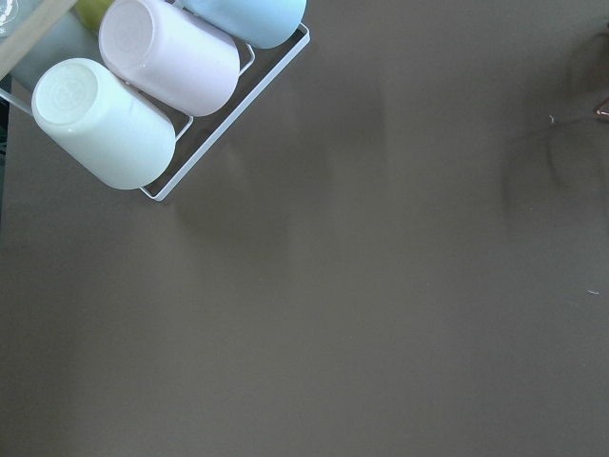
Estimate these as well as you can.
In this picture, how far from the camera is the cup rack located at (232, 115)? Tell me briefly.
The depth is 17.4in.
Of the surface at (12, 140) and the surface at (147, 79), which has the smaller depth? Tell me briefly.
Should be the surface at (147, 79).
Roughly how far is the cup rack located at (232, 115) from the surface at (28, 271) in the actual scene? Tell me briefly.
About 10.2in, straight-line.
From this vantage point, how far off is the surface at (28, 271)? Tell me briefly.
It's roughly 17.5in from the lens.
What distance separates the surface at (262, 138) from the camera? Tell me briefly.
17.5in.
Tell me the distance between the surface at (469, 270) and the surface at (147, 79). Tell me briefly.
Close to 12.3in.
